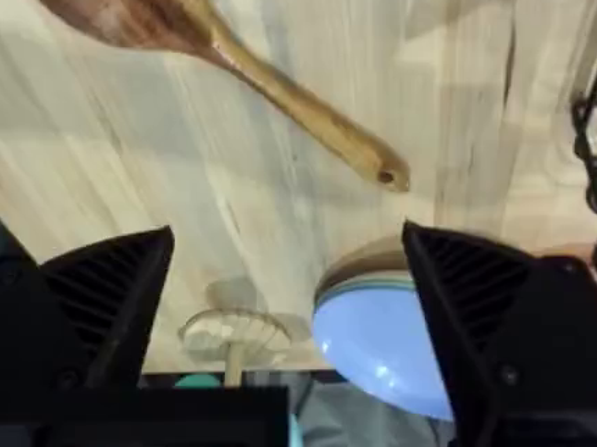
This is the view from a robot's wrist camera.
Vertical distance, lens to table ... 9.4 inches
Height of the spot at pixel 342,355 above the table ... 1.1 inches
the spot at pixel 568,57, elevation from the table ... 0.0 inches
